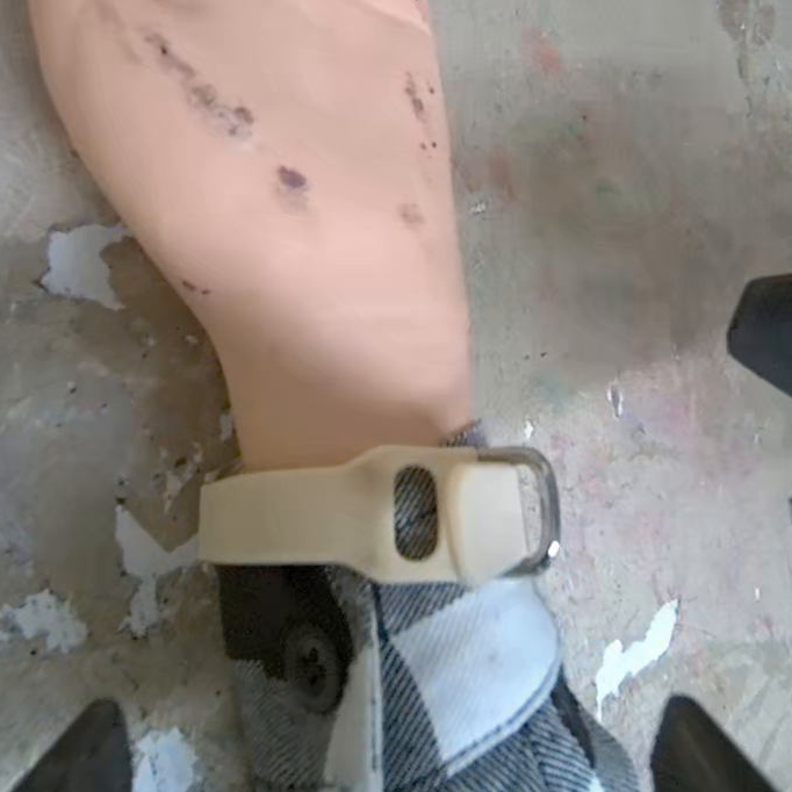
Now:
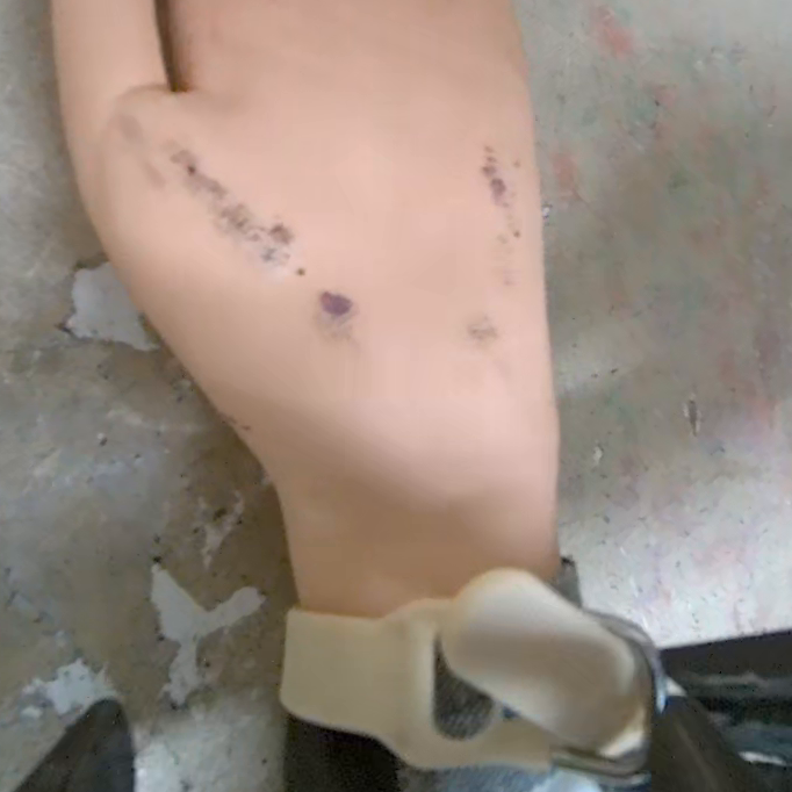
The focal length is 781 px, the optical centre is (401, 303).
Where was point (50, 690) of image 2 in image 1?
[18, 616]
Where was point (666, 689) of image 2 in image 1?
moved
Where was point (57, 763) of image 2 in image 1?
on the gripper
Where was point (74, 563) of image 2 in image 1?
[44, 500]
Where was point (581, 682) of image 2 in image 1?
moved
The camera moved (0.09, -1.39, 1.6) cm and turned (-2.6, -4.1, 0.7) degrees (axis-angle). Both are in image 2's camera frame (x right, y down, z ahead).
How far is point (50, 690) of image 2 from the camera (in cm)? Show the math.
Match in image 1: (18, 616)
Lens distortion: small, but non-square pixels can throw off triangulation
Depth by eye ~ 13.1 cm
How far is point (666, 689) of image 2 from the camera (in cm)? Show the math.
Match in image 1: it moved, so can't triangulate
Depth by eye ~ 10.2 cm
